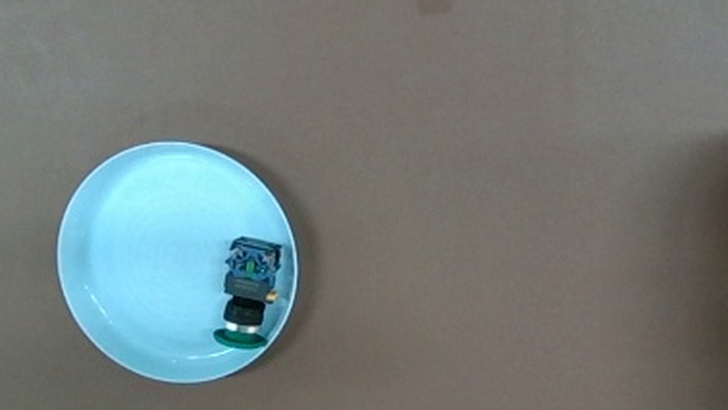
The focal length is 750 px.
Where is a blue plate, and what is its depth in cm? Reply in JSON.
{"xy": [153, 220], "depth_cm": 57.1}
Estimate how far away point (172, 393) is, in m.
0.594
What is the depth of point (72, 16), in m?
0.556
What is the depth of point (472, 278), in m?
0.560
